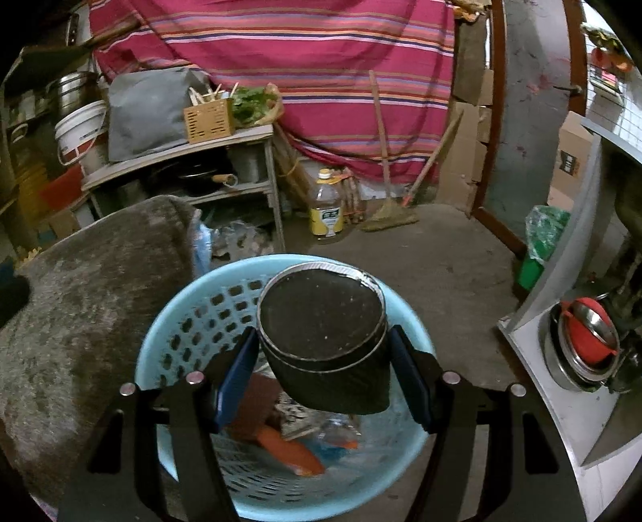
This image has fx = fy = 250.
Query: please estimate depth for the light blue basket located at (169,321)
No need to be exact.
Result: 20 centimetres.
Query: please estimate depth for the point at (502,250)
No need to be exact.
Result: 110 centimetres.
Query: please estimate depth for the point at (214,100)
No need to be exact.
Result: 60 centimetres.
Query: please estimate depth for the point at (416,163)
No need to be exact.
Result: 127 centimetres.
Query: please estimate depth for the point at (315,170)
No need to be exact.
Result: 118 centimetres.
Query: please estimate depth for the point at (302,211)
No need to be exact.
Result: 120 centimetres.
